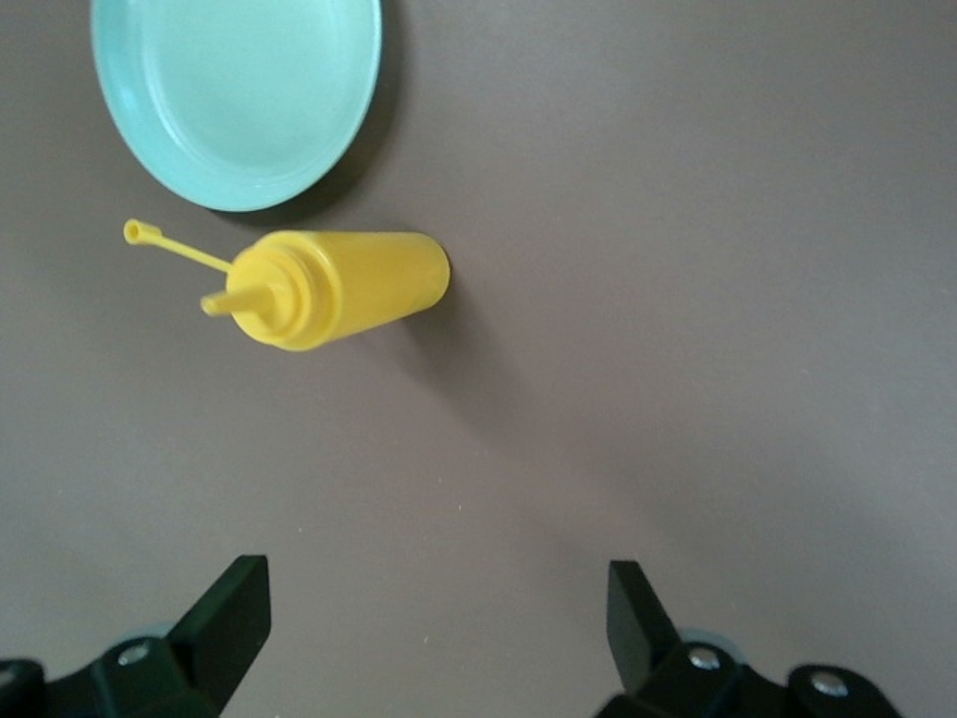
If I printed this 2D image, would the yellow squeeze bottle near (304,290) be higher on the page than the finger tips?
Yes
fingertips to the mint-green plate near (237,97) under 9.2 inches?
No
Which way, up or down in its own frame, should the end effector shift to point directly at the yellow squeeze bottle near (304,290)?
up
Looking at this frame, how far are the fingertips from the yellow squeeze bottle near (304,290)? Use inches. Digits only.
4.5
